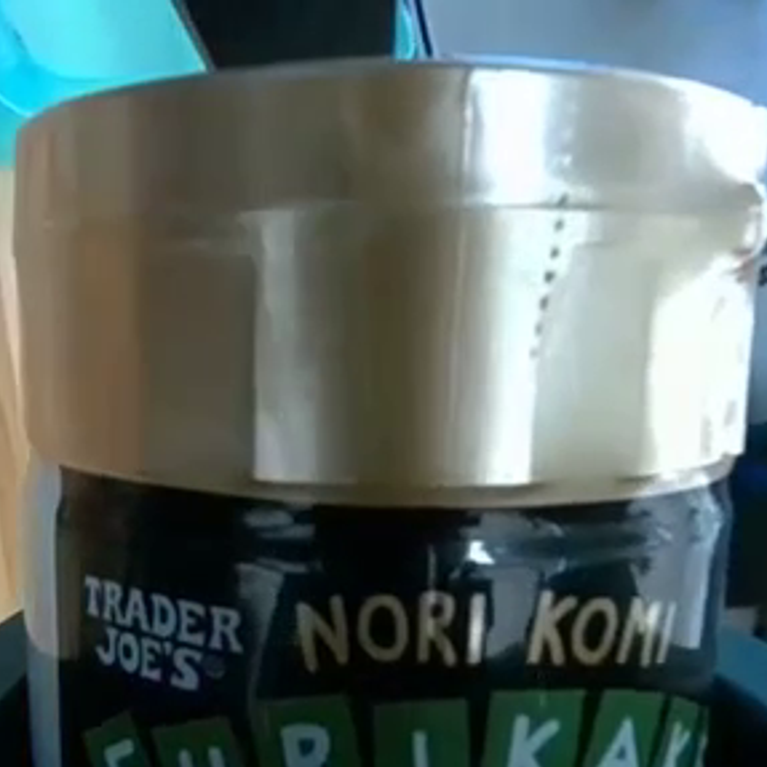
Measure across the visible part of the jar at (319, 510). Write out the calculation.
Physical size ≈ 5.1 cm
Edge pixels: (30, 510), (725, 510)
Size in the image = 725 - 30 = 695 px
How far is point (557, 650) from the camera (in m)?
0.056
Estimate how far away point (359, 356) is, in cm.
5.1
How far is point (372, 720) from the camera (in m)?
0.056
